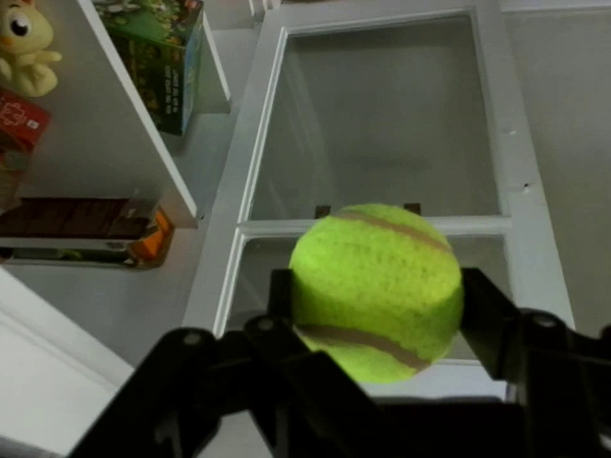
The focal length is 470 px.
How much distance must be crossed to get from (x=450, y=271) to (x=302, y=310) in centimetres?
4.9

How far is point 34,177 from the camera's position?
0.70 metres

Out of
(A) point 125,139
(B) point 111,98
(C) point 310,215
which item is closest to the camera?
(B) point 111,98

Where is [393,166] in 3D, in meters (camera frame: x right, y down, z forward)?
(0.149, -0.106, 0.803)

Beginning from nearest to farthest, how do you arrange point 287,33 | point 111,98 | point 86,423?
point 86,423 → point 111,98 → point 287,33

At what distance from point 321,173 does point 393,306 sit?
681 millimetres

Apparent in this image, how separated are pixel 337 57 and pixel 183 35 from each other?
40.5 centimetres

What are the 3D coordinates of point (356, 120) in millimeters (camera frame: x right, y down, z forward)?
(95, -205, 885)

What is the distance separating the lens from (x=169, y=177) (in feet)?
2.22

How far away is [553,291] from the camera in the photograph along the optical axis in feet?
1.86

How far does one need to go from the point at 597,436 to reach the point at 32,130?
647 millimetres

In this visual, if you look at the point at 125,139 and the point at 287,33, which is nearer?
the point at 125,139

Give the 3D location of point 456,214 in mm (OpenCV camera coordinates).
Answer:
(228, -22, 713)

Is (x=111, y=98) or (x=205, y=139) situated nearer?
(x=111, y=98)

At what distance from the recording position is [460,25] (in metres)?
1.01

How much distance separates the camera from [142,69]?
71.2 centimetres

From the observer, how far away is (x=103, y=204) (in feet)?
2.37

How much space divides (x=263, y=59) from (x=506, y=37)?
18.55 inches

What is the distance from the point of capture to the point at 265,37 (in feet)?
3.39

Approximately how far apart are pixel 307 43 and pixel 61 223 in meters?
0.65

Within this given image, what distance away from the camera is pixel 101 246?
68.9 cm

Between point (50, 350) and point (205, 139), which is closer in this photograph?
point (50, 350)

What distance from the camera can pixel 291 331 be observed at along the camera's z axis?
0.392 ft
